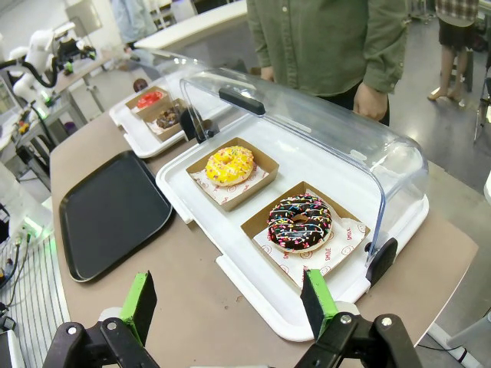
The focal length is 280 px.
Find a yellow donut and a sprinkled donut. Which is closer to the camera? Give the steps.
Yellow donut: at (231, 165), depth ≈ 50.5 cm
Sprinkled donut: at (292, 235), depth ≈ 36.9 cm
Depths: 36.9 < 50.5
Answer: sprinkled donut
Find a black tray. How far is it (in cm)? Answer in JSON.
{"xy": [116, 207], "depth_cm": 56.9}
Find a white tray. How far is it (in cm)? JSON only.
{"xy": [266, 289], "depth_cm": 36.4}
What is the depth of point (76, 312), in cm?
41.0
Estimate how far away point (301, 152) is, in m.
0.53
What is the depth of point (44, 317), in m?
0.57
